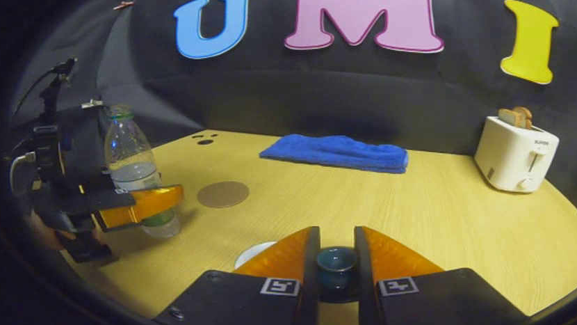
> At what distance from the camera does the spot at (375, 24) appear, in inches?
15.3in
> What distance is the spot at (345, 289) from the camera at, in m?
0.092m
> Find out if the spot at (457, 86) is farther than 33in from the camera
No
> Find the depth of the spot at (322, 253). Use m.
0.110m
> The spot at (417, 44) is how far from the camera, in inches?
14.7in
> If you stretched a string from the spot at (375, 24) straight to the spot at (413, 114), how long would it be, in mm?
273mm
